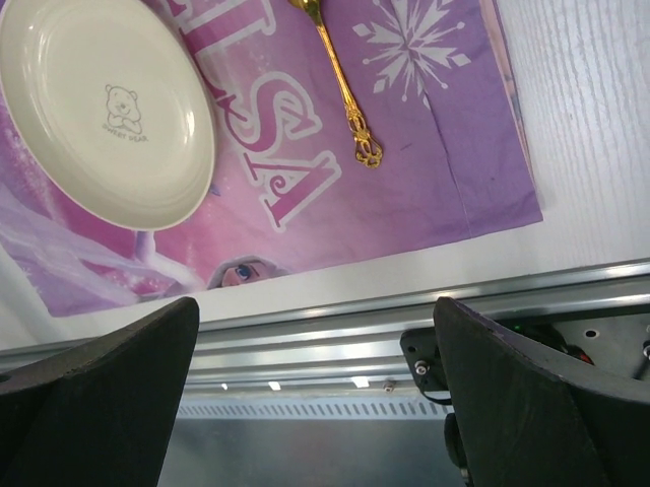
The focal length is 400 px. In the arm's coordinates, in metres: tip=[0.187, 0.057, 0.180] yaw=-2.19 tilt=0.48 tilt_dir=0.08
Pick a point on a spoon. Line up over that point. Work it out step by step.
Spoon: pixel (369, 151)
Going straight down, the gripper lands at: (391, 167)
Error right in the picture ~ -0.017 m
Error up in the picture ~ 0.010 m
Picture right, in the arm's axes = (cos(yaw), sin(yaw)) = (cos(-2.19), sin(-2.19)) = (-0.580, -0.814)
Picture up, in the arm's axes = (-sin(yaw), cos(yaw)) = (0.814, -0.580)
Move = error right * picture right + error up * picture up = -0.017 * (-0.580, -0.814) + 0.010 * (0.814, -0.580) = (0.018, 0.008) m
Goal = tip + move = (0.187, 0.057) + (0.018, 0.008) = (0.205, 0.065) m
Length of the move = sqrt(0.018**2 + 0.008**2) = 0.01970 m
Lined up to begin with (within 0.02 m)? 0.01970 < 0.02, so yes
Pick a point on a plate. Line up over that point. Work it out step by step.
Plate: pixel (105, 93)
Going straight down, the gripper lands at: (391, 167)
Error right in the picture ~ -0.239 m
Error up in the picture ~ 0.039 m
Picture right, in the arm's axes = (cos(yaw), sin(yaw)) = (cos(-2.19), sin(-2.19)) = (-0.580, -0.814)
Picture up, in the arm's axes = (-sin(yaw), cos(yaw)) = (0.814, -0.580)
Move = error right * picture right + error up * picture up = -0.239 * (-0.580, -0.814) + 0.039 * (0.814, -0.580) = (0.170, 0.172) m
Goal = tip + move = (0.187, 0.057) + (0.170, 0.172) = (0.357, 0.229) m
Length of the move = sqrt(0.170**2 + 0.172**2) = 0.242 m
Lined up to begin with (within 0.02 m)? 0.242 >= 0.02, so no
